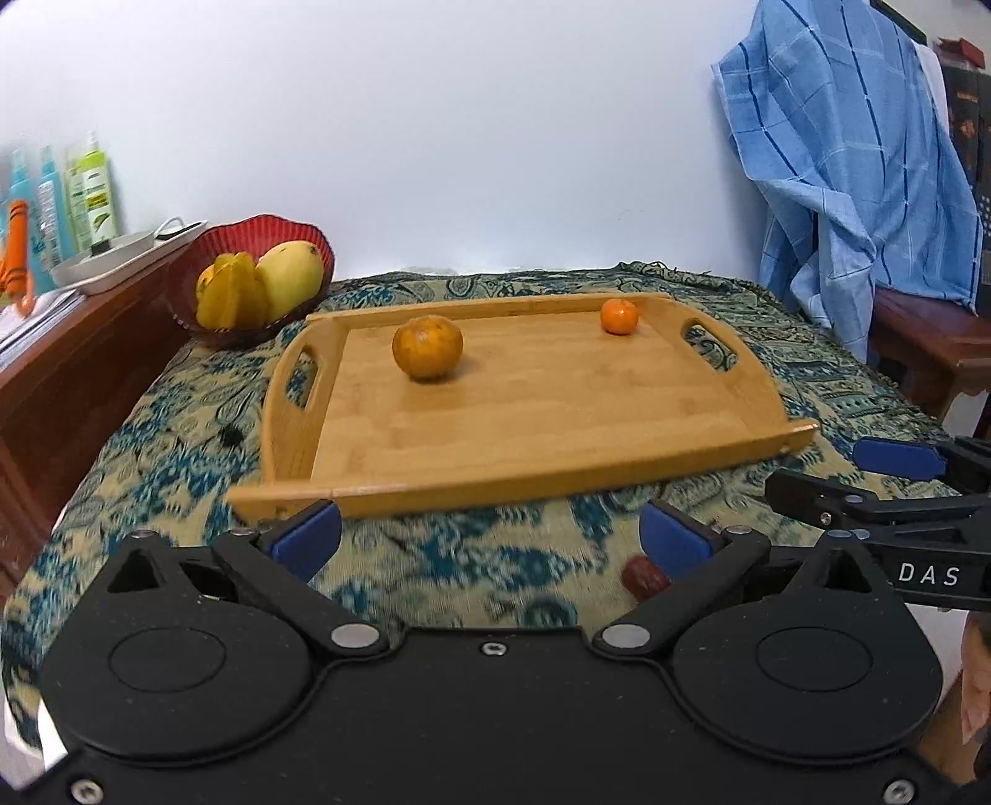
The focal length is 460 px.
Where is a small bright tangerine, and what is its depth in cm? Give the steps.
Pixel: (619, 316)
Edge pixels: (599, 317), (639, 317)
Size in pixels = 639 - 599 = 40 px
Actual size ≈ 3.8 cm
Depth = focal length * actual size / size in pixels = 460 * 3.8 / 40 = 43.7 cm
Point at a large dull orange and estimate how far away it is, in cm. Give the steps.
Pixel: (428, 346)
Edge pixels: (392, 348), (463, 348)
Size in pixels = 463 - 392 = 71 px
Actual size ≈ 5.3 cm
Depth = focal length * actual size / size in pixels = 460 * 5.3 / 71 = 34.3 cm
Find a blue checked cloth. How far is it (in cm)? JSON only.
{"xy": [854, 161], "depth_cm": 52.4}
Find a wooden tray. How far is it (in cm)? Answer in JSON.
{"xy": [532, 426], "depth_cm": 31.1}
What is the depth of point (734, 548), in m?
0.084
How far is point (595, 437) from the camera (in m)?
0.300
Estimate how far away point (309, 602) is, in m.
0.068
